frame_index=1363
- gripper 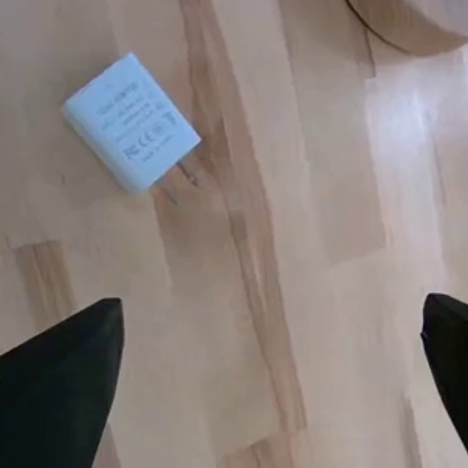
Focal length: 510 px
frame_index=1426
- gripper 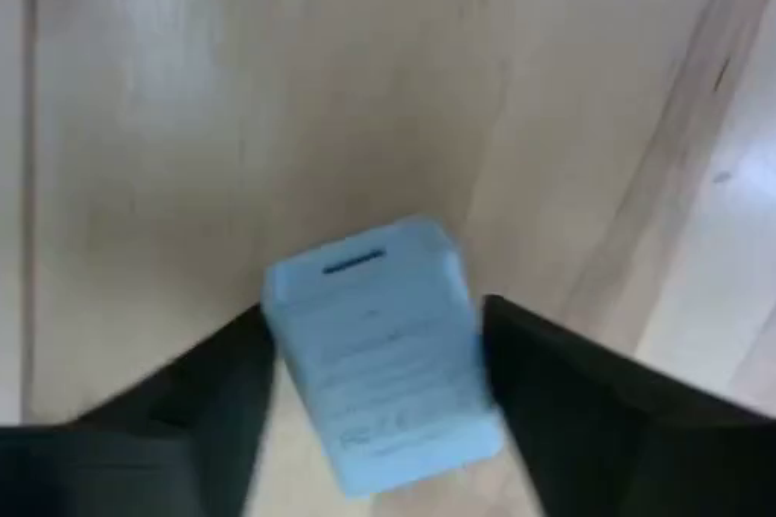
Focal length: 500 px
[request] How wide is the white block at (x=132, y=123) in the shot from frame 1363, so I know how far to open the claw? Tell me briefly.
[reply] 1.8 inches
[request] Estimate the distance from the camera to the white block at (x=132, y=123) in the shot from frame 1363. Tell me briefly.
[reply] Depth: 8.0 inches.
